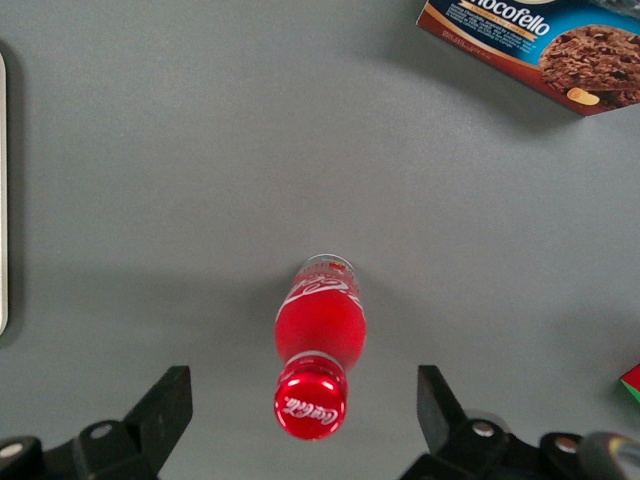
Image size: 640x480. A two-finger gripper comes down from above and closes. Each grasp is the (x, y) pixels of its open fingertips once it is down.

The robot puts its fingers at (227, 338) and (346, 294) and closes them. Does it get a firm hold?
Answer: No

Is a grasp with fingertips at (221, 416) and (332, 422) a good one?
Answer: No

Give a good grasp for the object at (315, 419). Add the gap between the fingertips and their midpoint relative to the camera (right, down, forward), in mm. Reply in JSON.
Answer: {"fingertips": [[255, 368], [369, 374]], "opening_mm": 51, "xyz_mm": [-5, 59, 175]}

